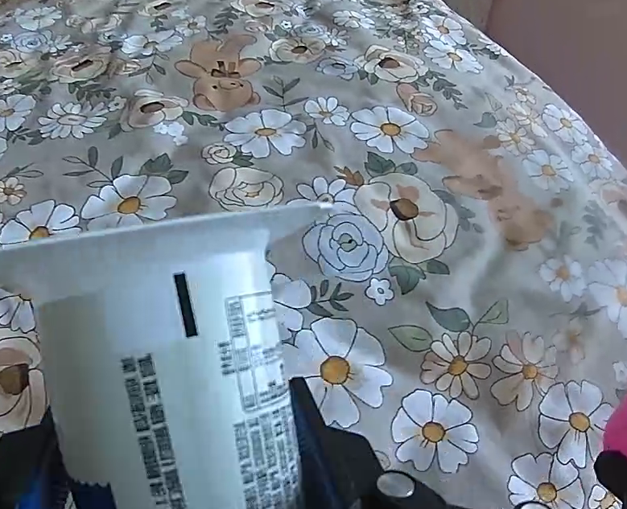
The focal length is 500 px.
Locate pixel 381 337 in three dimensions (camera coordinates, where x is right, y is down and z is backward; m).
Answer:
(0.052, 0.060, -0.358)

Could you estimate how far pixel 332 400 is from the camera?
1.053ft

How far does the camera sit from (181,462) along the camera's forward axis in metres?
0.070

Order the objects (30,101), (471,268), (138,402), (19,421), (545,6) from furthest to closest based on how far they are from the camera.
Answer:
(545,6), (30,101), (471,268), (19,421), (138,402)

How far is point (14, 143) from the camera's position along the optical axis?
0.450 m

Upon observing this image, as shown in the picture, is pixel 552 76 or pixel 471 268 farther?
pixel 552 76

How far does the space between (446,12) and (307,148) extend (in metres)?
0.451

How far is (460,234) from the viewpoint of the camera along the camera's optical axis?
0.425 meters

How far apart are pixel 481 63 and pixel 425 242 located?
364 millimetres

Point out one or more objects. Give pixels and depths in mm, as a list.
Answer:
- white plastic cup [175, 386]: 71 mm
- bed [101, 97]: 511 mm

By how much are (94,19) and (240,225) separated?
732 millimetres

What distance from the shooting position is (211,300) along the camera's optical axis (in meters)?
0.076

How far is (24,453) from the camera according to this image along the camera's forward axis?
0.071 m

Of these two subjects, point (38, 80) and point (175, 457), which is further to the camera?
point (38, 80)

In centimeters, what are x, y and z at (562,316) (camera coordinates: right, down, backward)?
(21.7, 4.9, -38.2)

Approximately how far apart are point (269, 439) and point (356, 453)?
0.064 ft

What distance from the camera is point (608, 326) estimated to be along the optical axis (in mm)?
381

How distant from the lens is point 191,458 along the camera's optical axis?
0.070 metres
